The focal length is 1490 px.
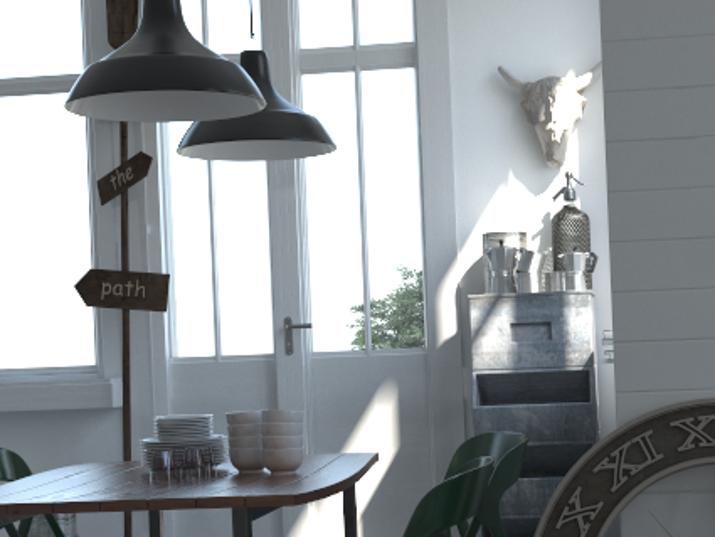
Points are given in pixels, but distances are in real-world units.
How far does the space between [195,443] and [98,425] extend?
219cm

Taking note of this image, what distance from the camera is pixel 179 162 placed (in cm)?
716

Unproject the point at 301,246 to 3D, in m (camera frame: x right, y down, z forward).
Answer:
(-0.26, -0.10, 6.98)

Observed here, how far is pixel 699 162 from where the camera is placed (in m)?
4.35

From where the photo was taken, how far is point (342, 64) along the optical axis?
23.0 ft

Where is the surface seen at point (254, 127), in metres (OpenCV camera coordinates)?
(-0.39, -0.54, 5.82)

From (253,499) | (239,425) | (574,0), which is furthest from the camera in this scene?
(574,0)

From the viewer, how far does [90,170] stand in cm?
722

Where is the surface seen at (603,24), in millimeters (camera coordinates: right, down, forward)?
(728, -721, 4418)

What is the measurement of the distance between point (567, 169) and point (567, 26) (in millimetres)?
648

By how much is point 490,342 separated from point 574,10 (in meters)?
1.66

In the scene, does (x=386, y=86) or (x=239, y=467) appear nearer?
(x=239, y=467)

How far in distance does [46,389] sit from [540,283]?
2365mm

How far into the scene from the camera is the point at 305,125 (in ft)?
19.4

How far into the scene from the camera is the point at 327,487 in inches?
173

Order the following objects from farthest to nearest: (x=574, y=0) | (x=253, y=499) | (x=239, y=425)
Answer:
(x=574, y=0) > (x=239, y=425) > (x=253, y=499)

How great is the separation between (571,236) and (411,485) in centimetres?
138

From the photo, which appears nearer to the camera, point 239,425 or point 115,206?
point 239,425

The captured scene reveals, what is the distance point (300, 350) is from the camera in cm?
693

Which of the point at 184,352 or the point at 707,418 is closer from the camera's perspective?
the point at 707,418

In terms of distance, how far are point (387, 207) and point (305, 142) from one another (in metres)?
0.76

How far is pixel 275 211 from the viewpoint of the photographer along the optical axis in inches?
275

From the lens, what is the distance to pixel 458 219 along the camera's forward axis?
22.4 ft
